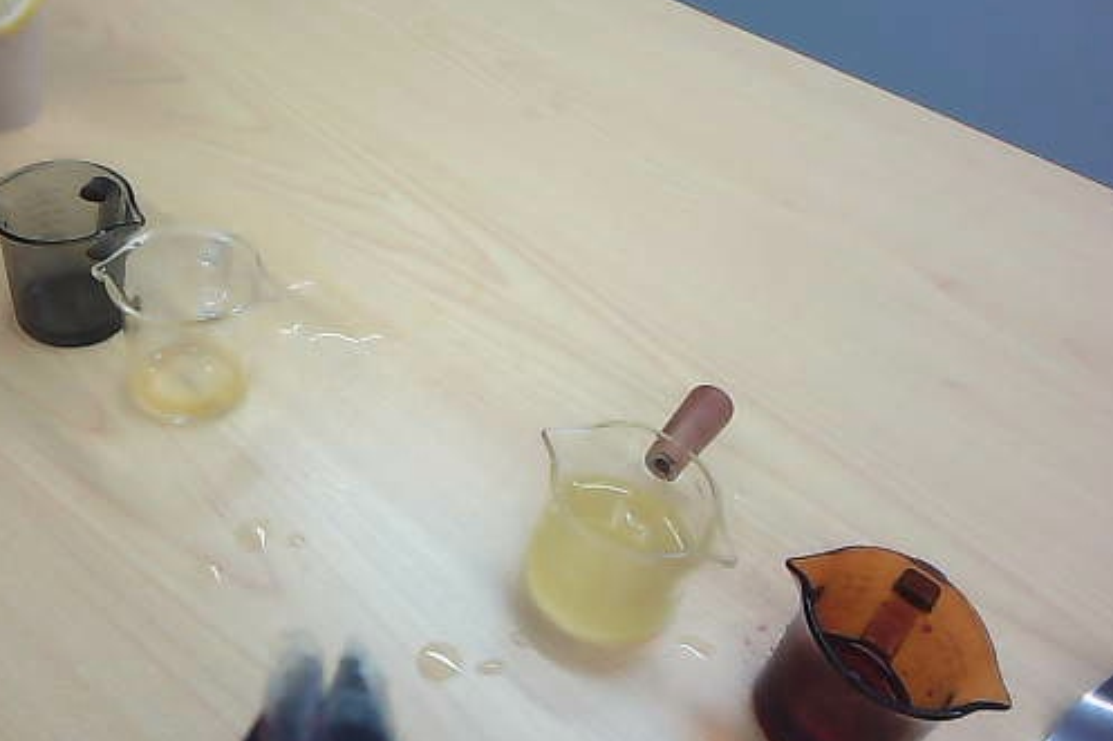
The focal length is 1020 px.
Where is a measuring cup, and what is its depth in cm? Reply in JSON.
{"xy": [887, 652], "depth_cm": 34.5}
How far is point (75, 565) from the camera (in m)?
0.365
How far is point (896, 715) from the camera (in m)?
0.300
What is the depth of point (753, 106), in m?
0.686
